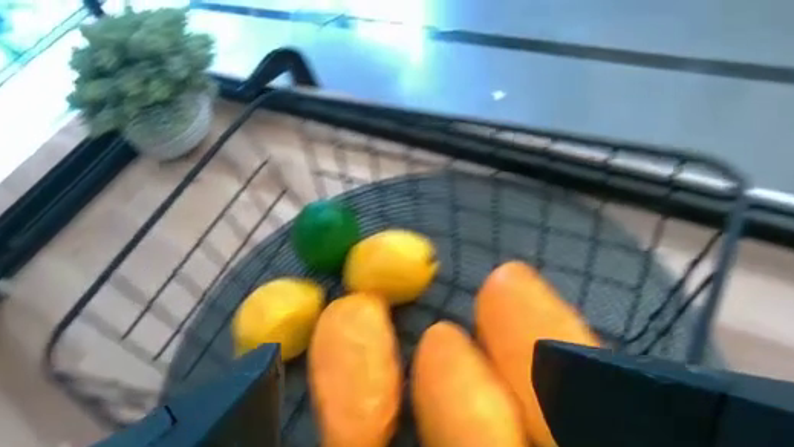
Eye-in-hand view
Relative to the hand, does the orange toy mango at [465, 407] fall on the left or right?
Hmm, right.

How much does the wrist need to advance for the fingertips to be even with the orange toy mango at [465, 407]?
Approximately 4.6 in.

In the wrist cam view, is the orange toy mango at [465, 407] up or down from where the gripper points, and by how much?
That's 3.7 in down, gripper frame.

How far should the end effector advance along its axis to be level with the lemon at [390, 265]?
Looks like 8.5 in.

